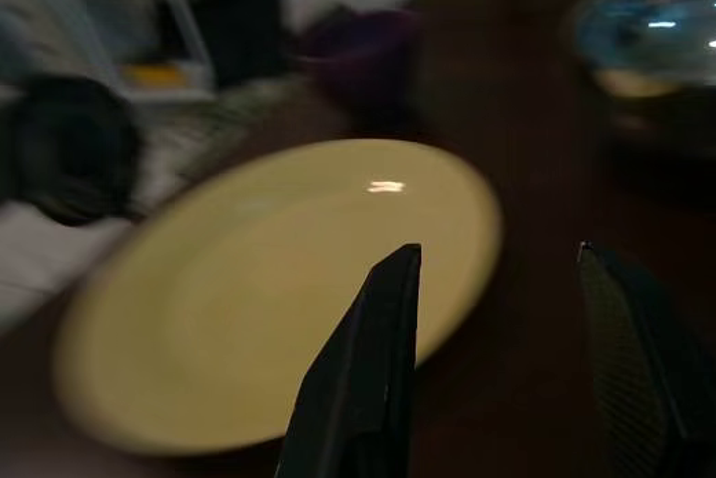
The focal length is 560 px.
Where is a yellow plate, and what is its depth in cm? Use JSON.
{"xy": [189, 343], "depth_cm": 24.2}
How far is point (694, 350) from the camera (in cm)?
7.4
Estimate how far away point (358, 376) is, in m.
0.071
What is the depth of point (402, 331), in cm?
8.0
